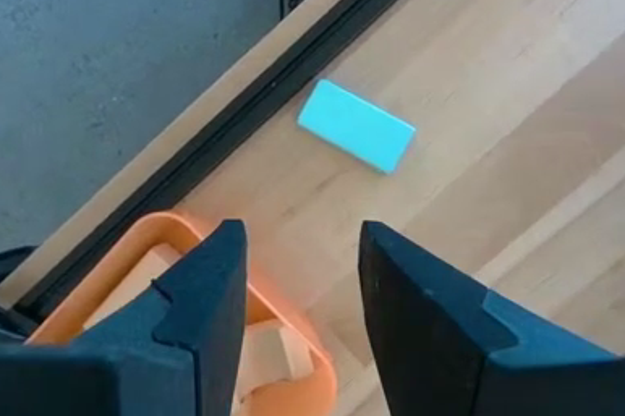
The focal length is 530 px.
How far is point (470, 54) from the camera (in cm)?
30.4
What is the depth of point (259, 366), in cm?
27.4
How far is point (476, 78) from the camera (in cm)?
30.3
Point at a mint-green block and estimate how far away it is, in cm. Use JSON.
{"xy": [357, 125], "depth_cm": 29.7}
